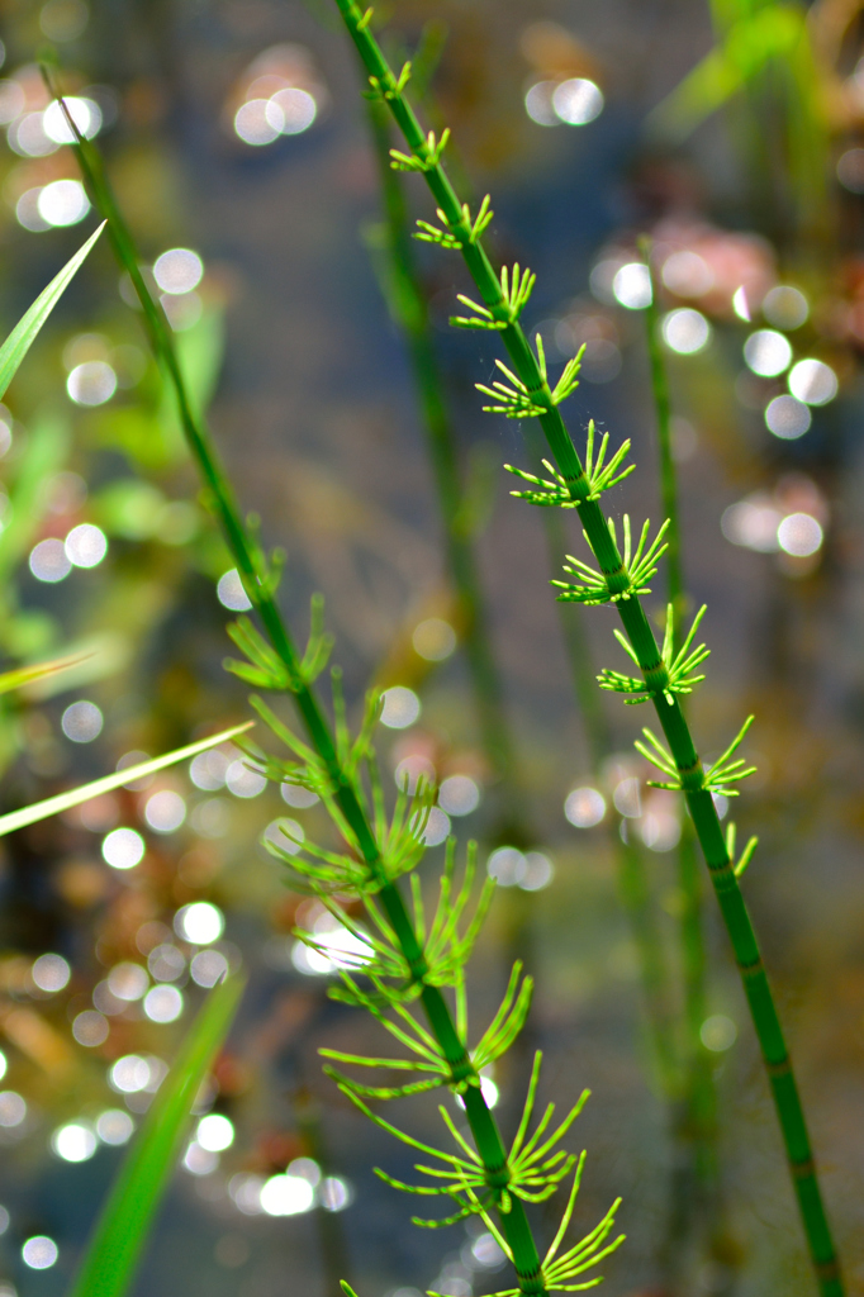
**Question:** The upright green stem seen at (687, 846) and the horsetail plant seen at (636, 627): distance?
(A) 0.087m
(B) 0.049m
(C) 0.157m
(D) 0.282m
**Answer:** C

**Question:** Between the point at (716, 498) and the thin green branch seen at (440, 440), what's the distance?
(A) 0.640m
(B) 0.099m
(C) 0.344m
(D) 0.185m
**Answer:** D

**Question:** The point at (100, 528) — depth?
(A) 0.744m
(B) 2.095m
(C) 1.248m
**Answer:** A

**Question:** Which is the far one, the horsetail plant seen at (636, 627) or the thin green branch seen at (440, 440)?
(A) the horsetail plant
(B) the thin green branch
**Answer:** B

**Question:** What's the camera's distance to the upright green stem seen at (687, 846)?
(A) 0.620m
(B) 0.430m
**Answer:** B

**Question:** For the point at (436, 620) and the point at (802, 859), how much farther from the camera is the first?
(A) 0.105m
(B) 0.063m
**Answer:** A

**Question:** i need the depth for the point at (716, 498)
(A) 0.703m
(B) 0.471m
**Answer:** A

